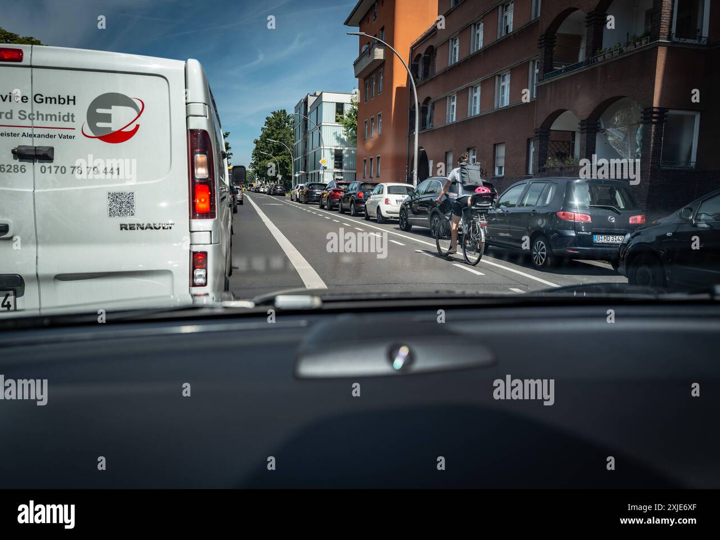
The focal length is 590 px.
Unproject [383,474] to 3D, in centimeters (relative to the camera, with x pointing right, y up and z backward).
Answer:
(6, -50, -144)

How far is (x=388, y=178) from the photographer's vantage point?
42.1 metres

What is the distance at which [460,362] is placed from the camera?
1596 millimetres

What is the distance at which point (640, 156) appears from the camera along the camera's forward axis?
17.9 m

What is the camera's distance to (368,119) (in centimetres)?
4894

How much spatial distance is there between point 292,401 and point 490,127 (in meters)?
27.9

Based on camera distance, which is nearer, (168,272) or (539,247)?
(168,272)

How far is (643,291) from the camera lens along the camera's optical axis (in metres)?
2.04

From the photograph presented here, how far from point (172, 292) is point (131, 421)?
8.98 feet

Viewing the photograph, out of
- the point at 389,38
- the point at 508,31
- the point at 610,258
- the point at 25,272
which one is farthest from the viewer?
the point at 389,38

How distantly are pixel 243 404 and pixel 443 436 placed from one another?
0.51 meters

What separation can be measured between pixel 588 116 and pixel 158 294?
19.1 m

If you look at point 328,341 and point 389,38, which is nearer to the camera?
point 328,341

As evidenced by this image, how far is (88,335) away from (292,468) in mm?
666

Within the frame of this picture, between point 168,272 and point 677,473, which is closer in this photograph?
point 677,473

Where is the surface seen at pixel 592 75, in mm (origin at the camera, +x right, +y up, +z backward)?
(7731, 6471, -19729)

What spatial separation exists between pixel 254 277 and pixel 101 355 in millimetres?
7212

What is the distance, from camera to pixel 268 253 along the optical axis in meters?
12.0

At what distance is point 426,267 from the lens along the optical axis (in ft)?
33.2

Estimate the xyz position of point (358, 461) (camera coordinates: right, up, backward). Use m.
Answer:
(0.00, -0.47, -1.44)

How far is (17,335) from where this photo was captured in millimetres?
1580

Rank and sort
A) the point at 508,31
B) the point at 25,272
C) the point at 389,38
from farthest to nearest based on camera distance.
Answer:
the point at 389,38, the point at 508,31, the point at 25,272

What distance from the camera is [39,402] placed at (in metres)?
1.47
